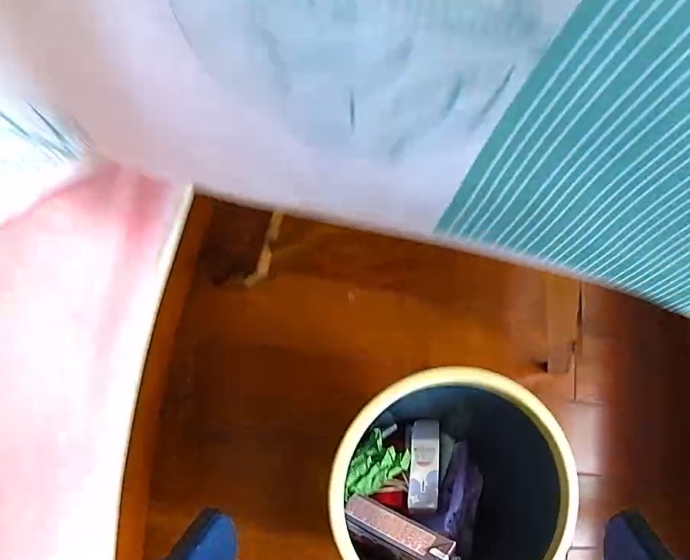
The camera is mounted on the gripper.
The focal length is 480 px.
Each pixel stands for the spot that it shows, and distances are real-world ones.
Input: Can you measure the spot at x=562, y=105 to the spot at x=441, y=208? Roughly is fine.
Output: ~6 centimetres.
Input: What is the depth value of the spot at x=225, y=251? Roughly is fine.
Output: ~69 centimetres.
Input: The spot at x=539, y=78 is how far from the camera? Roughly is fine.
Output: ~9 centimetres.
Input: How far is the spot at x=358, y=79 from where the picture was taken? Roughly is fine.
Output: ~11 centimetres.
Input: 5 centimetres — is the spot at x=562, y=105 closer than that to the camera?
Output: No.
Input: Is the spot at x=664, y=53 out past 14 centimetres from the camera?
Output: No.
